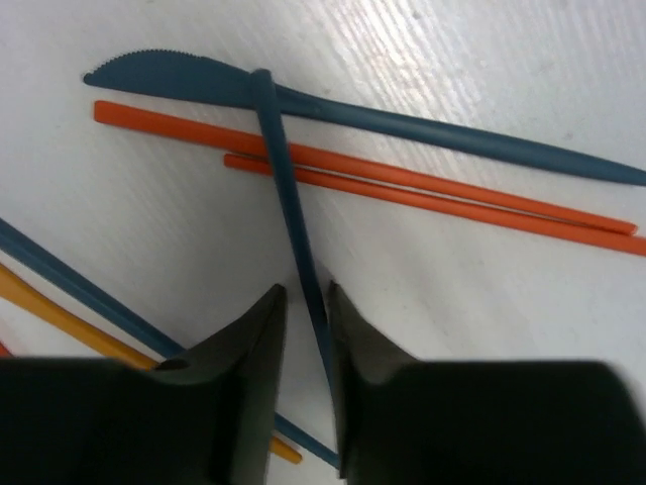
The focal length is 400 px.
In camera coordinates, the dark blue utensil at (291, 192) has a depth of 13.3 cm.
In camera coordinates, the spot at (522, 329) has a depth of 15.9 cm.
Of the two, the spot at (48, 369) and the spot at (195, 44), the one nearest the camera is the spot at (48, 369).
The camera sees the spot at (416, 151) at a depth of 13.3 cm.
Measured from the camera, the spot at (303, 450) sits behind the spot at (280, 73) by 5.5 cm.
From where the picture was taken, the spot at (176, 324) is about 15.4 cm away.
